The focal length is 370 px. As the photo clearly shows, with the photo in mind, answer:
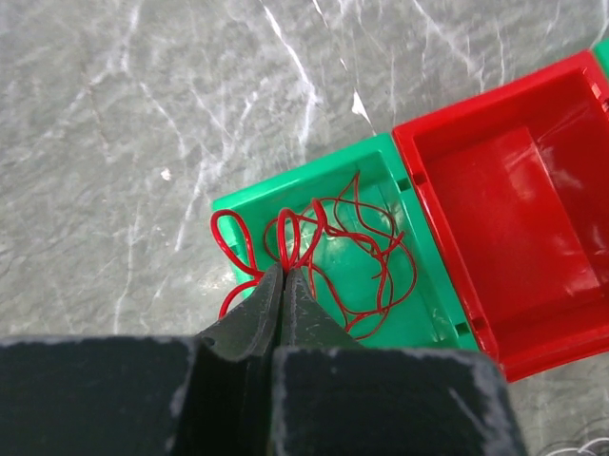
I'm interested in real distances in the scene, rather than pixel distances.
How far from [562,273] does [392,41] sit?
0.224 m

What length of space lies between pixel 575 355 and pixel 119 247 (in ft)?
1.169

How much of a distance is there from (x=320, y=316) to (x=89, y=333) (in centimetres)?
31.7

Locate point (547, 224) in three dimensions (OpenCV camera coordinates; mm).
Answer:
(182, -4, 274)

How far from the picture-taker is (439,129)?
22.5 centimetres

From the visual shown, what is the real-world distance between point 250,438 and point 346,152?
0.184 metres

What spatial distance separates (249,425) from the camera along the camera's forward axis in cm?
6.3

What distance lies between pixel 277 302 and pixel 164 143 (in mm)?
275

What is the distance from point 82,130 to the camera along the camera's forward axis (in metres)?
0.347

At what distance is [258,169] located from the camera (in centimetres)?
31.7

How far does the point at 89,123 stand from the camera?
34.6 centimetres

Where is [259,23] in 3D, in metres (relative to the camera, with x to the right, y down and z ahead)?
(-0.039, -0.183, 0.326)

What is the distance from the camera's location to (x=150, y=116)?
33.6cm

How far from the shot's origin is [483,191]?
28.3 centimetres

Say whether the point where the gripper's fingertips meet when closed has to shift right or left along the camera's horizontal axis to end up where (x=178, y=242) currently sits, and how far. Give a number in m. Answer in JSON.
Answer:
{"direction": "left", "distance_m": 0.103}

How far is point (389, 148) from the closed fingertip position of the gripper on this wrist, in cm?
11.4

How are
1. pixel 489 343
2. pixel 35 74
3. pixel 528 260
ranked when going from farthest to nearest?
pixel 35 74, pixel 528 260, pixel 489 343

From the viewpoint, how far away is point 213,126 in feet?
1.070

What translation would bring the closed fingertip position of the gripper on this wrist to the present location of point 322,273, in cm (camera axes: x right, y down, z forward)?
(2.1, 1.6, 14.6)

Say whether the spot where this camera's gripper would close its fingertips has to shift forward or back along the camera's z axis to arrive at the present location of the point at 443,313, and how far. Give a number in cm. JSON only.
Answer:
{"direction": "forward", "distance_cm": 6.6}

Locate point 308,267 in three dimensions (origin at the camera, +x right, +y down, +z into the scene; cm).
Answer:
(0.4, 2.8, 28.1)

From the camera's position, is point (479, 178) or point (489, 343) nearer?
point (489, 343)

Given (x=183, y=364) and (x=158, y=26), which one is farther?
(x=158, y=26)

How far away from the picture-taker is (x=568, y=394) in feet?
0.879

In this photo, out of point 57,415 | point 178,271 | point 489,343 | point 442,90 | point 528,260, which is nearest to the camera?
point 57,415

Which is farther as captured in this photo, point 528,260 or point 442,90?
point 442,90

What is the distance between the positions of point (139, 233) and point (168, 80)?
141mm
